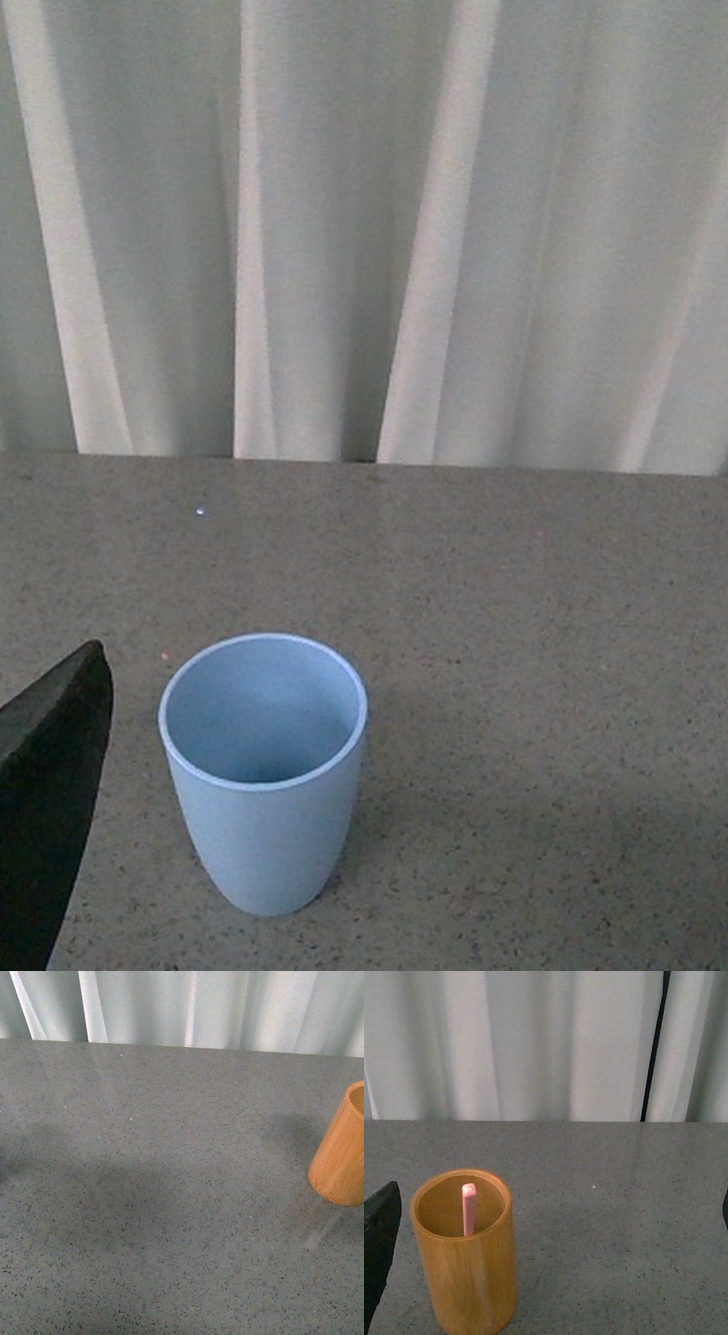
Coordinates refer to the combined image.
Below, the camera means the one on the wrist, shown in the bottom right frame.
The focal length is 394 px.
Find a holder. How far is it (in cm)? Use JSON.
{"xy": [465, 1254], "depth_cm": 29.0}
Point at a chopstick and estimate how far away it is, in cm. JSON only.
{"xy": [468, 1209], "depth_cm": 23.9}
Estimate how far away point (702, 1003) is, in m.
0.554
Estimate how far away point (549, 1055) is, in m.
0.630
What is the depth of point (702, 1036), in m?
0.609
